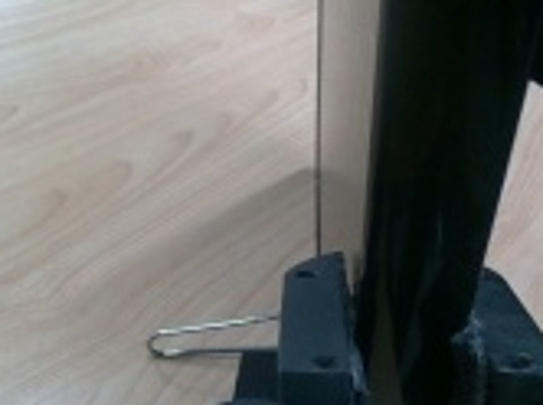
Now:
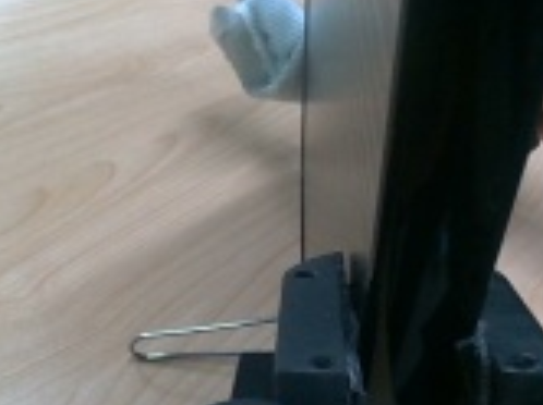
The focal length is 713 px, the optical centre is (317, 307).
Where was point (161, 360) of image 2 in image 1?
[180, 358]
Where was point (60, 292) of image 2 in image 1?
[81, 292]
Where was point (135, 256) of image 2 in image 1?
[153, 255]
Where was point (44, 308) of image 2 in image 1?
[65, 309]
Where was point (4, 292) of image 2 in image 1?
[26, 293]
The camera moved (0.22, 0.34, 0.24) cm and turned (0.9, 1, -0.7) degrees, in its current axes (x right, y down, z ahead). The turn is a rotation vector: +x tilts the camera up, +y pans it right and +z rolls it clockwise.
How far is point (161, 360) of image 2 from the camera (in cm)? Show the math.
Same point in image 1: (180, 358)
Lens distortion: small
With the camera's turn undone = (180, 358) rotated by (-0.9, -1, 0.7) degrees = (166, 368)
Parallax in y = 368 - 360 = 8 px, too small to triangulate
Estimated depth ≈ 29.5 cm
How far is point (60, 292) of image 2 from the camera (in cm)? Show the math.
Same point in image 1: (81, 292)
Lens distortion: small
With the camera's turn undone = (81, 292) rotated by (-0.9, -1, 0.7) degrees = (67, 300)
Parallax in y = 300 - 292 = 8 px, too small to triangulate
Estimated depth ≈ 29.9 cm
